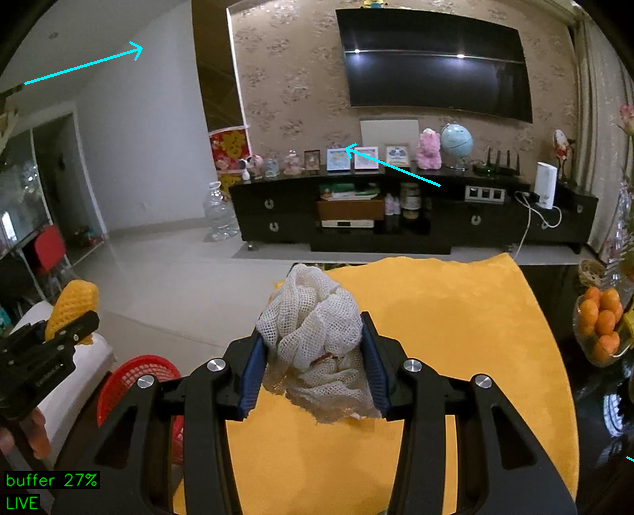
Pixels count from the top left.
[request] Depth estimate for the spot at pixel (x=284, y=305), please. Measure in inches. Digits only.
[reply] 4.1
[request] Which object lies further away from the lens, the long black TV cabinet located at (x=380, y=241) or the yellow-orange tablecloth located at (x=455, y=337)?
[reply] long black TV cabinet
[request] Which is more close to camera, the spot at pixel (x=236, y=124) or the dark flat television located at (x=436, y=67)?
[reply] dark flat television located at (x=436, y=67)
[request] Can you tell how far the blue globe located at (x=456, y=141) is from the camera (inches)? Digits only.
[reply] 38.5
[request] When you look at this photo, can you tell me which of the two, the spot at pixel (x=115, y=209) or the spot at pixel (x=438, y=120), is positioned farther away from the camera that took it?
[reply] spot at pixel (x=115, y=209)
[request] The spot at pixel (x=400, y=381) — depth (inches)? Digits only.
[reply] 2.8
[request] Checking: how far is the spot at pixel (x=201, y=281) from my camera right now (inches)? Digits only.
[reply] 51.0
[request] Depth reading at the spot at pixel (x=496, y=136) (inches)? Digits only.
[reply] 44.1
